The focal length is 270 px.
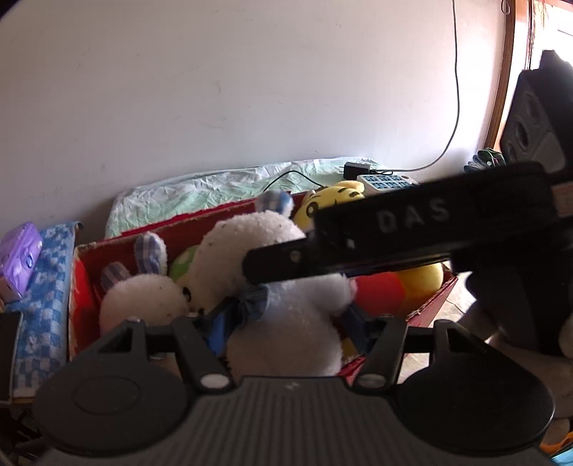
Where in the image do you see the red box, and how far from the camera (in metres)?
[82, 272], 0.184 metres

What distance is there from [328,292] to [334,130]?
0.72 m

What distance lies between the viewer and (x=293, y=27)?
0.52m

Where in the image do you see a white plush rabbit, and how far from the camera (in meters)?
[286,308], 0.128 meters

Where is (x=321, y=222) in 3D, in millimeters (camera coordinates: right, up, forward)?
(8, 5, 86)

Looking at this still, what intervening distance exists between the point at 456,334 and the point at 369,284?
128 millimetres

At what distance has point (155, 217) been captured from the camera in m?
0.47

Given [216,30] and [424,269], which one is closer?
[424,269]

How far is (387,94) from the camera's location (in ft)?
2.48

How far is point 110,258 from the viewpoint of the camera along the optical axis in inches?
8.25

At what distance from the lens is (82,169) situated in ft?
1.54

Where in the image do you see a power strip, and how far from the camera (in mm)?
(387,179), 645 mm

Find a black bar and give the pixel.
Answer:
(411, 225)

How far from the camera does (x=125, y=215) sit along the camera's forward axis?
46.8cm

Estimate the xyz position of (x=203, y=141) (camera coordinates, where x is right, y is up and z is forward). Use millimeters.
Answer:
(-223, 236, 595)

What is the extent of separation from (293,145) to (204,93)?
0.946 ft

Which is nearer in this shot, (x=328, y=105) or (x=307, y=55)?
(x=307, y=55)

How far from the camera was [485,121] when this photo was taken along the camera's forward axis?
1072mm

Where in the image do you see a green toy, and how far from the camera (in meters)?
(182, 261), 0.229 meters

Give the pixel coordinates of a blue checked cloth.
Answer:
(43, 305)

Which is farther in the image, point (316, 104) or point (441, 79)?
point (441, 79)

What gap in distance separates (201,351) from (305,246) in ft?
0.19

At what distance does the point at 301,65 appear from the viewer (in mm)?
593
